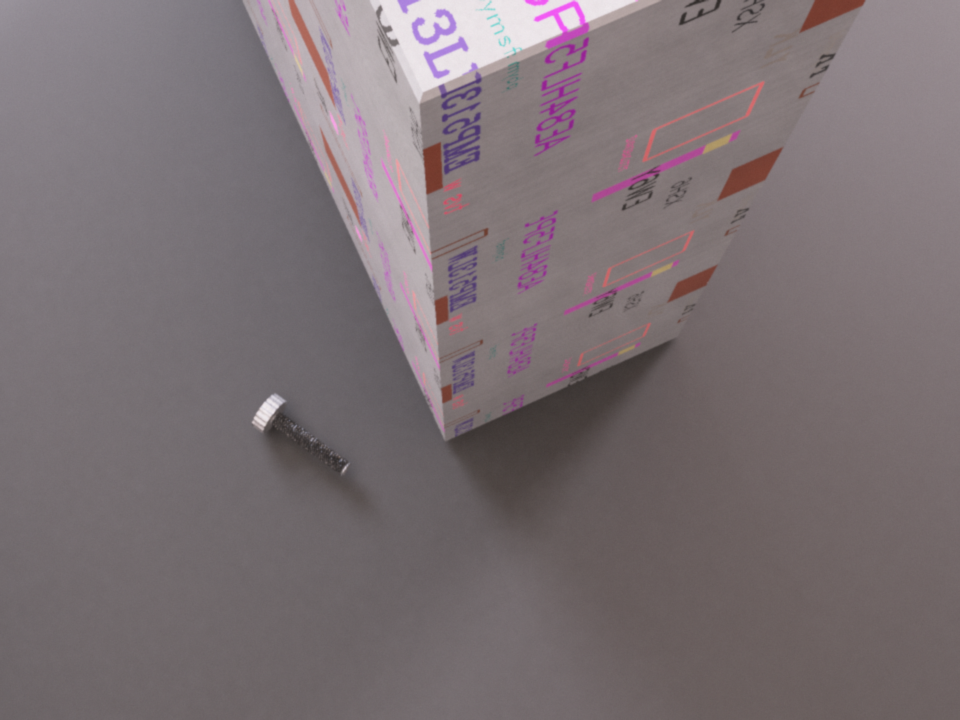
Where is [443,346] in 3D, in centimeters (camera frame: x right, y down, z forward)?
(-0.7, -0.2, 29.3)

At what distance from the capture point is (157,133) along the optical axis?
0.409m

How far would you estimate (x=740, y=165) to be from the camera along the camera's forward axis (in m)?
0.264

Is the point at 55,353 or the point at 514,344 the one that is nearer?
the point at 514,344

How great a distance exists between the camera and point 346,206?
0.369 metres

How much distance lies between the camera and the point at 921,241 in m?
0.405

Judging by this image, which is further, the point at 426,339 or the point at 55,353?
the point at 55,353

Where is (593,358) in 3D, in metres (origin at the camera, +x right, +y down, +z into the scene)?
(0.026, 0.000, 0.374)

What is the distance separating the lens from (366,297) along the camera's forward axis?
40.0 centimetres

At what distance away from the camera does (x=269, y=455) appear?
392mm

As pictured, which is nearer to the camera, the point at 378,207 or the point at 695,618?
the point at 378,207

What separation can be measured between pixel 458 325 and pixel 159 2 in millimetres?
178

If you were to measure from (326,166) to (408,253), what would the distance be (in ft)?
0.379

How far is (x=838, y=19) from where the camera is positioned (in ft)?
0.699

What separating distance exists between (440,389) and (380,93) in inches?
5.16

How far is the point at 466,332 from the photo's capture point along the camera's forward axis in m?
0.290

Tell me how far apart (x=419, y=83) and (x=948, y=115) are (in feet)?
0.886
